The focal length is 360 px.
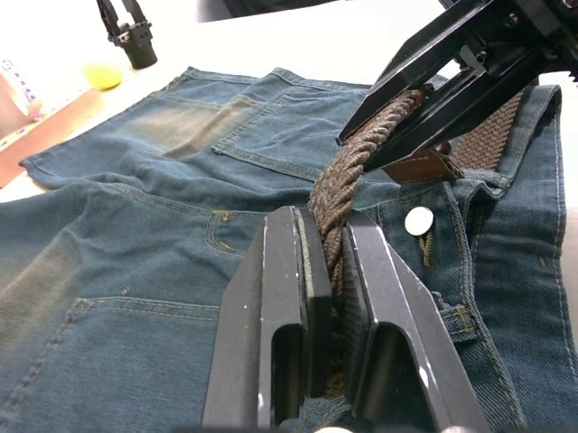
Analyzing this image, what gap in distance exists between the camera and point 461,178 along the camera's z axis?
0.701 feet

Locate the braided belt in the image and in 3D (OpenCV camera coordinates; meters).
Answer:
[348, 172], at (0.015, -0.010, 0.085)

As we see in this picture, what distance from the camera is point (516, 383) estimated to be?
0.15 metres

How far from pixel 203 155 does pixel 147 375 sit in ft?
0.72

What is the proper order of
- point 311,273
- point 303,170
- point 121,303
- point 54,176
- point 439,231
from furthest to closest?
point 54,176, point 303,170, point 121,303, point 439,231, point 311,273

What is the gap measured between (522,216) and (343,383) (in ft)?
0.64

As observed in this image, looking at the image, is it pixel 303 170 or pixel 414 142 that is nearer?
pixel 414 142

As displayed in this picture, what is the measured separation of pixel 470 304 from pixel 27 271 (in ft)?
1.04

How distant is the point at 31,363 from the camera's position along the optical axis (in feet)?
0.71

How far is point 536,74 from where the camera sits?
13.1 cm

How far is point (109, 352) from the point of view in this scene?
0.694 feet

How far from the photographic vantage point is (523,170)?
0.24m

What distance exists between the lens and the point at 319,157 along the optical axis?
1.042ft

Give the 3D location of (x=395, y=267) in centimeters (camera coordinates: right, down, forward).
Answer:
(2.1, 1.0, 6.7)

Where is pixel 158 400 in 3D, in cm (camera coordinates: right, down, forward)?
(-6.8, 9.8, 18.3)

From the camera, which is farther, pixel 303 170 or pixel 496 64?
pixel 303 170

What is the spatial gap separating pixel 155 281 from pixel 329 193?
0.20m

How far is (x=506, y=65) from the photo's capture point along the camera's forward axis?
0.13 metres
